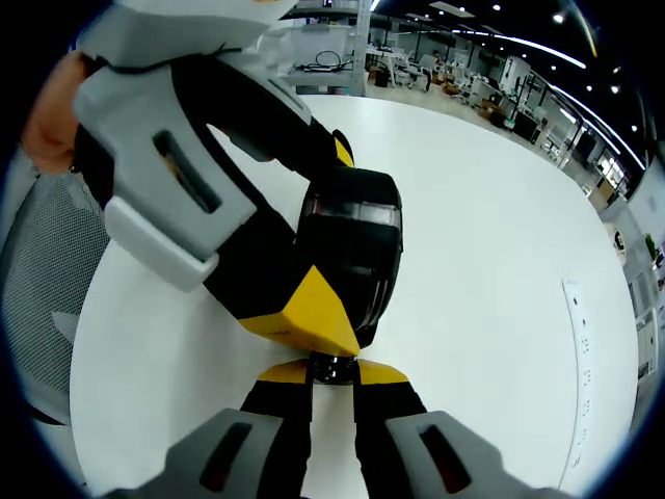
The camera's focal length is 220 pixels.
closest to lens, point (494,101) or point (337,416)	point (337,416)
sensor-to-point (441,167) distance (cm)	25.1
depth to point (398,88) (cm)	295.8
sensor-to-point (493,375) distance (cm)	11.8
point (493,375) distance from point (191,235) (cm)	19.4
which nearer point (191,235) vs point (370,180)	point (191,235)
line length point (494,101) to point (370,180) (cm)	482.5
